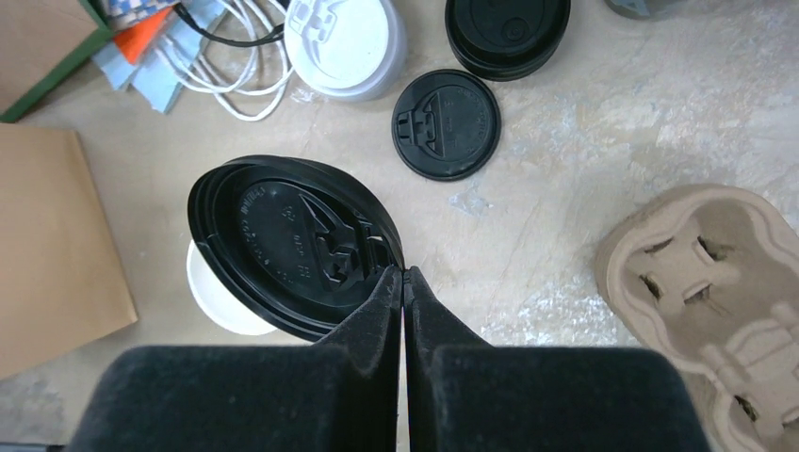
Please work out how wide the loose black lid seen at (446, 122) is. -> 8.7 cm.
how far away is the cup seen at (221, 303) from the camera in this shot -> 29.2 cm.
